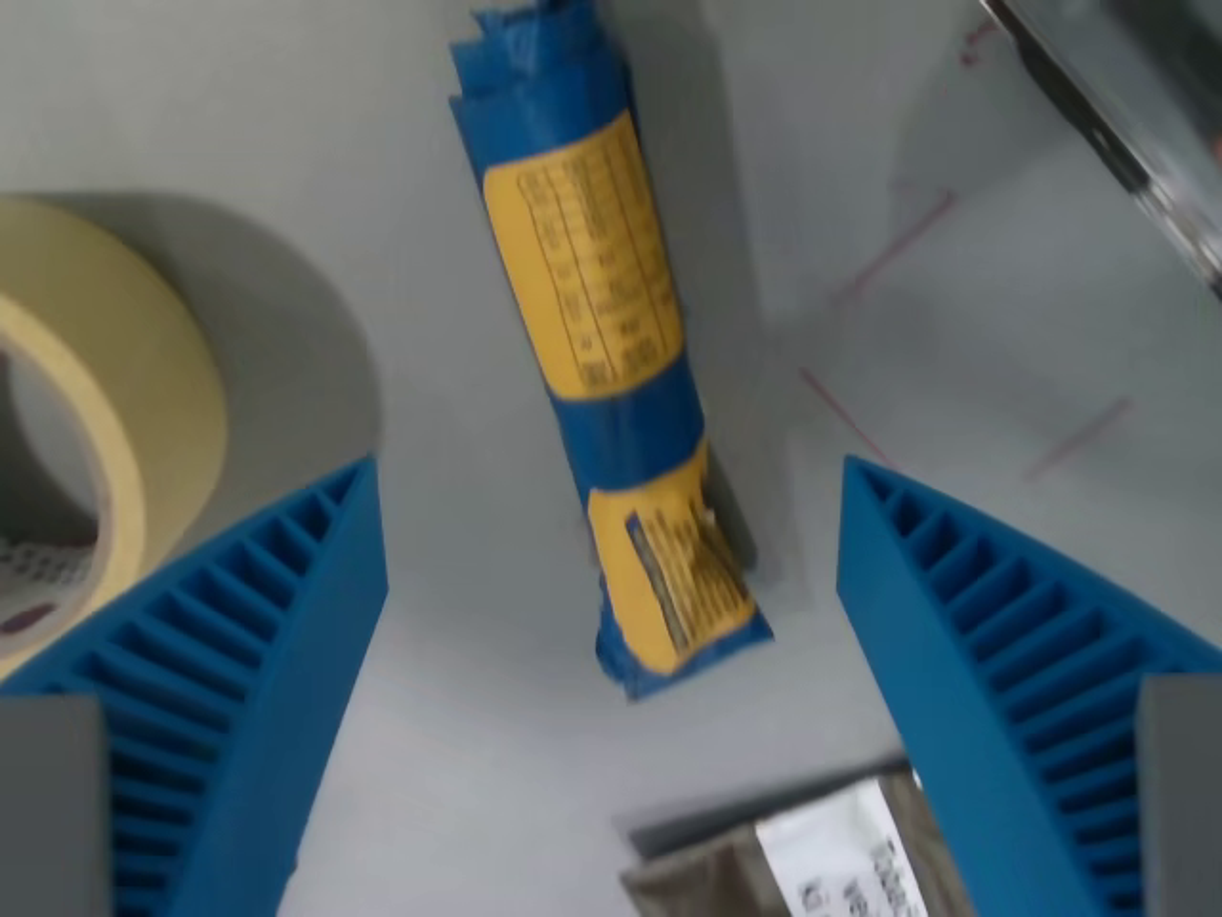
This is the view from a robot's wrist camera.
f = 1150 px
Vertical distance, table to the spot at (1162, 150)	1.7 centimeters
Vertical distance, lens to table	25.4 centimeters
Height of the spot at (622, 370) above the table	3.4 centimeters
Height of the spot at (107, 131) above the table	0.0 centimeters
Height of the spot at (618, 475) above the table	3.3 centimeters
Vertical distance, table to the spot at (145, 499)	4.8 centimeters
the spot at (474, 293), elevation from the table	0.0 centimeters
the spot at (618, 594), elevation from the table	2.9 centimeters
